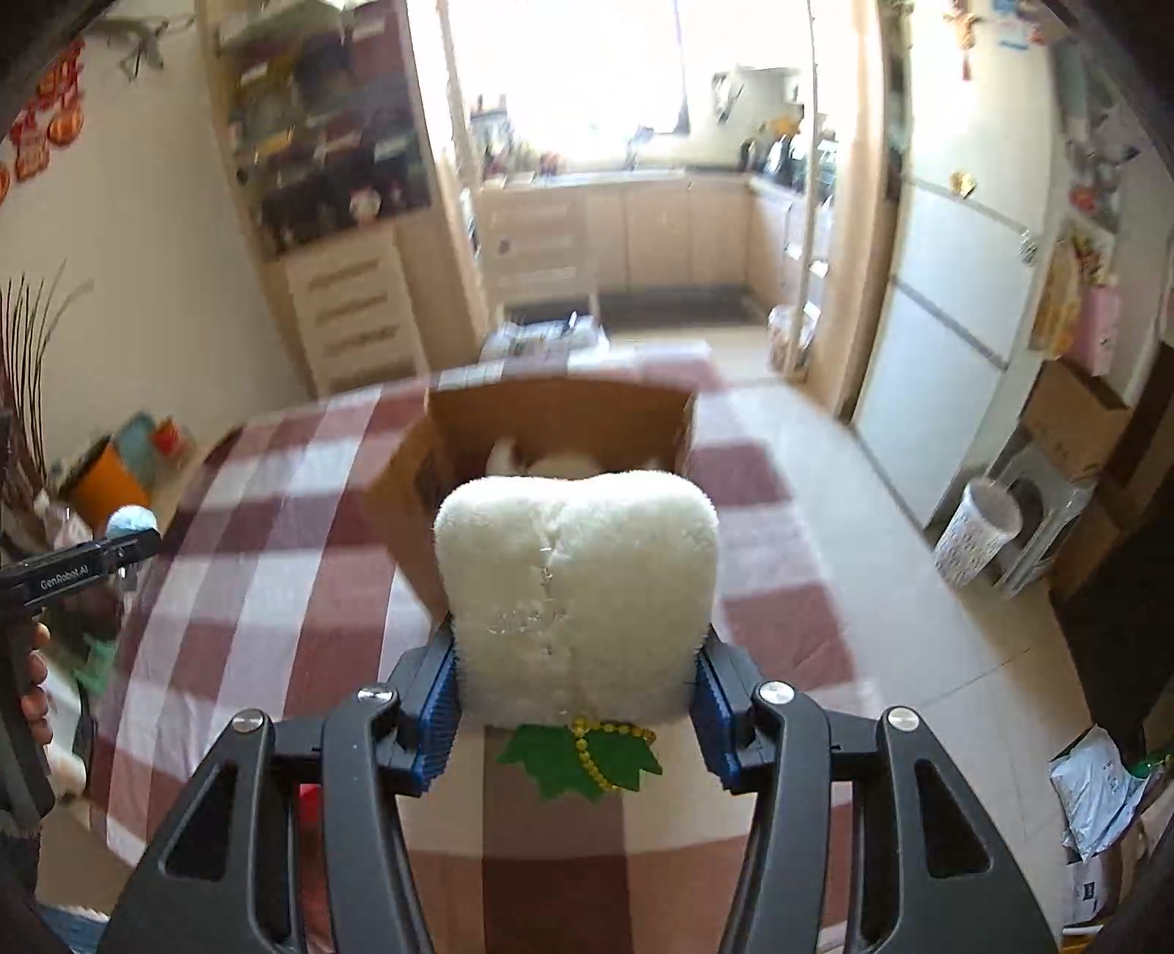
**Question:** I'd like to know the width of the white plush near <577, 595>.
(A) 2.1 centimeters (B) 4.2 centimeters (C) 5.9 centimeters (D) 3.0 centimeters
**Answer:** C

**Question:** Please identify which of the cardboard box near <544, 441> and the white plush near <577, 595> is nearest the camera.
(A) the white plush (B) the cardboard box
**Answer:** A

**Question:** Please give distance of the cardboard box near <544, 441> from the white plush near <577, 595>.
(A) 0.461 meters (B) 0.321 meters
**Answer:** B

